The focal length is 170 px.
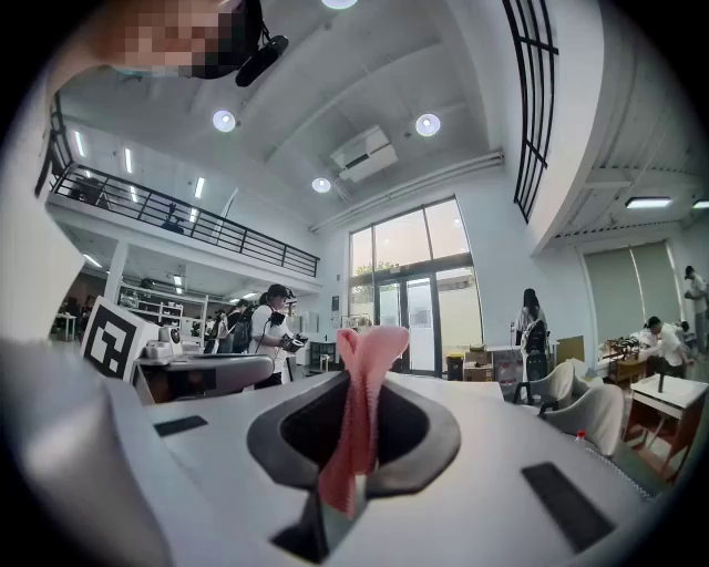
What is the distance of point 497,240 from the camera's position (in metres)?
2.83

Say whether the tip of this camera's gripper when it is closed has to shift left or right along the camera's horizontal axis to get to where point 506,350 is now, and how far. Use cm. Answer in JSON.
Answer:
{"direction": "right", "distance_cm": 238.4}

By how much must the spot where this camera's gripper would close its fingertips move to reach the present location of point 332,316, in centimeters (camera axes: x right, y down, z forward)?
(-73.9, 78.9, 482.9)

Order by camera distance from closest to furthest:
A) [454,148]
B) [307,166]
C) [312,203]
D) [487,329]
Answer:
[487,329], [454,148], [307,166], [312,203]

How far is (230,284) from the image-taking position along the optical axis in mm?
4568

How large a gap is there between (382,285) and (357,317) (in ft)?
3.69

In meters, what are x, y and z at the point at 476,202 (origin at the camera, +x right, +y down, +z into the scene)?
(2.781, -2.014, 3.189)

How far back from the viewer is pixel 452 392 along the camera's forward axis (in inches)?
30.96

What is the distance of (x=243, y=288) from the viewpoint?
5129 millimetres

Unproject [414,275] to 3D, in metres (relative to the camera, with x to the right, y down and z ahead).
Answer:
(1.423, -0.321, 4.065)

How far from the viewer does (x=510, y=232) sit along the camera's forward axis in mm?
2668

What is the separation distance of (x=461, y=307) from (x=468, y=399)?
3143 millimetres

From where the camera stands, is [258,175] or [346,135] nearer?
[346,135]

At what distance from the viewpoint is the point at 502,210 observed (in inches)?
110.08

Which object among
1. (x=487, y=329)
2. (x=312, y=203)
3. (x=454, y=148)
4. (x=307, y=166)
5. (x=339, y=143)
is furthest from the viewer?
(x=312, y=203)

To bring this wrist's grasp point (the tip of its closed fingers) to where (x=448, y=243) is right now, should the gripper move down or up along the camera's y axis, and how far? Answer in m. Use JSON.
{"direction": "up", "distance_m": 1.150}

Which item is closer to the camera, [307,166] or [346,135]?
[346,135]

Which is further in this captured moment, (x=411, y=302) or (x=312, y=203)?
(x=312, y=203)

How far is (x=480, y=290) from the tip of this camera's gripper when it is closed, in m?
3.75

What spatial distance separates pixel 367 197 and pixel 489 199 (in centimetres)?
335.4

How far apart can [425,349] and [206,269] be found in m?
5.56

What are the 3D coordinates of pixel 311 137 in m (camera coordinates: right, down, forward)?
(-1.235, -4.036, 3.530)

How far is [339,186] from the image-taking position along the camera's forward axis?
4.71 meters

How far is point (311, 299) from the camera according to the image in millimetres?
5614

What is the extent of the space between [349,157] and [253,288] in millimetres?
4866

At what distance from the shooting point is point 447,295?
139.67 inches

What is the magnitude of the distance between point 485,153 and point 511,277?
2.93 m
